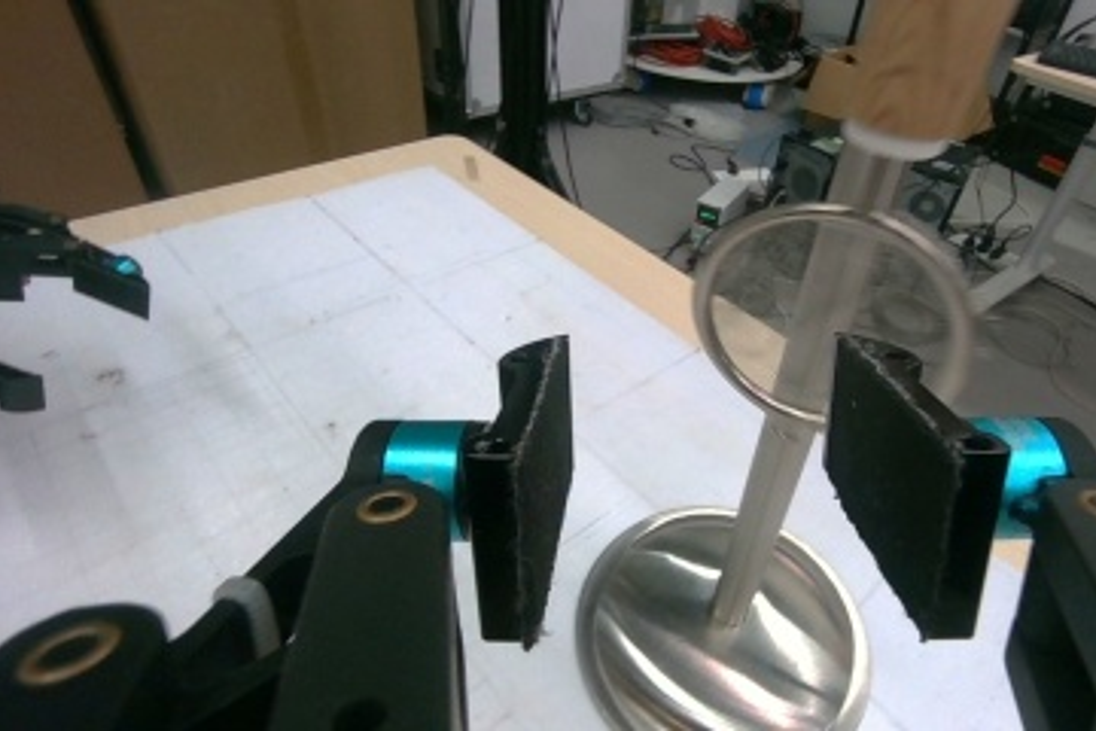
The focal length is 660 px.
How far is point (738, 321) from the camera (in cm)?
22.3
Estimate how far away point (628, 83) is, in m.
2.699
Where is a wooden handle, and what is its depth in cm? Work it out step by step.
Position in the image: (930, 41)
Edge pixels: (865, 39), (984, 78)
Size in pixels = sqrt((984 - 865)**2 + (78 - 39)**2) = 125 px
True size ~ 2.9 cm
Depth = focal length * true size / size in pixels = 660 * 2.9 / 125 = 15.3 cm
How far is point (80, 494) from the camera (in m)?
0.363
